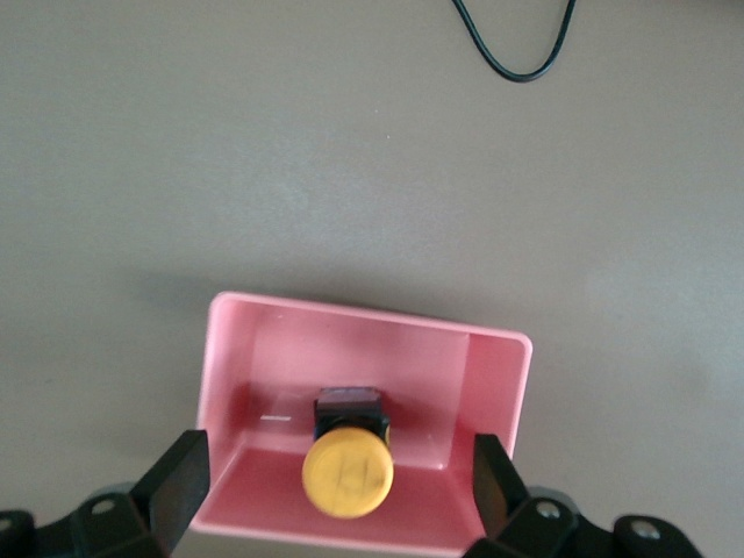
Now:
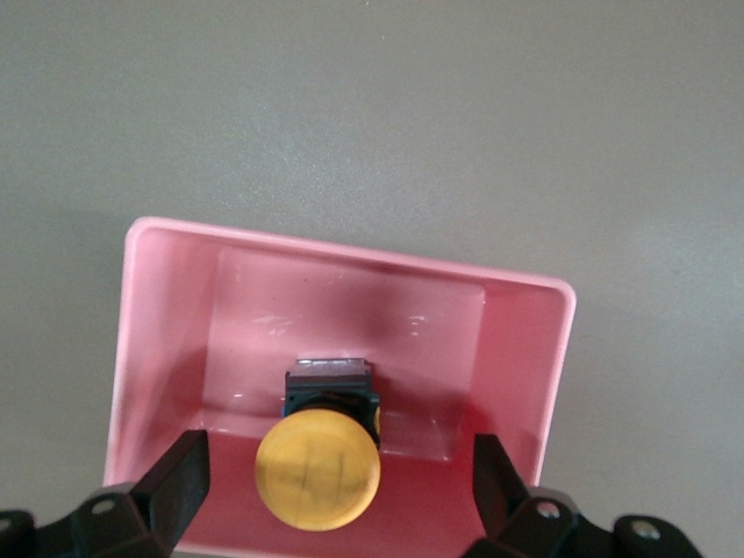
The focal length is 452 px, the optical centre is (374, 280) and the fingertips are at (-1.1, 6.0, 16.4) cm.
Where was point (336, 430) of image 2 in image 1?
[361, 443]
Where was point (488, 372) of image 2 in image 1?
[470, 397]
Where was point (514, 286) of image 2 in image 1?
[489, 335]
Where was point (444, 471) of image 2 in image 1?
[439, 475]
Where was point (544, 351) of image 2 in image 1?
[510, 384]
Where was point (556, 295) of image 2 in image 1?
[518, 344]
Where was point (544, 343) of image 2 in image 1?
[510, 378]
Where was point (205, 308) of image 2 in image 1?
[250, 349]
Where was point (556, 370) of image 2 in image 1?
[519, 397]
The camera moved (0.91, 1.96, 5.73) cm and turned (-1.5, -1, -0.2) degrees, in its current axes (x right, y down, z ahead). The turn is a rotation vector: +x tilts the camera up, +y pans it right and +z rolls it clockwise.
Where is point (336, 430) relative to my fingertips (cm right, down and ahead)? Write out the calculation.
Match in image 1: (361, 443)
Lens distortion: small
Corrected for the turn = (361, 443) rotated by (1.5, 1, 0.2) degrees = (368, 430)
Parallax in x = 368 − 336 = 32 px
Pixels from centre = 368 − 374 = -6 px
Depth = (focal length × move right − pixels from centre × move ahead) ÷ parallax = (452 × 0.91 − (-6) × 5.73) ÷ 32 = (411.32 − (-34.38)) ÷ 32 = 445.7 ÷ 32 = 13.9 cm
Right of the camera = (x − centre x) × depth ÷ focal length = (336 − 374) × 13.9 ÷ 452 = -1.2 cm
Down from the camera = (y − centre y) × depth ÷ focal length = (430 − 280) × 13.9 ÷ 452 = 4.6 cm
Offset = (right, down, depth) − fingertips = (-1.2, 4.6, 13.9) − (-1.1, 6.0, 16.4) = (-0.1, -1.4, -2.5) cm
Between the fingers? maybe
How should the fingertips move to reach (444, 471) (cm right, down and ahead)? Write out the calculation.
Match in image 1: (439, 475)
Lens distortion: small
Corrected for the turn = (439, 475) rotated by (1.5, 1, 0.2) degrees = (446, 462)
Parallax in y = 462 − 471 = -9 px, too small to triangulate
Estimated depth ≈ 21.9 cm
Right of the camera = (x − centre x) × depth ÷ focal length = (444 − 374) × 21.9 ÷ 452 = 3.4 cm
Down from the camera = (y − centre y) × depth ÷ focal length = (471 − 280) × 21.9 ÷ 452 = 9.3 cm
Offset = (right, down, depth) − fingertips = (3.4, 9.3, 21.9) − (-1.1, 6.0, 16.4) = (4.5, 3.3, 5.5) cm
Between the fingers? no
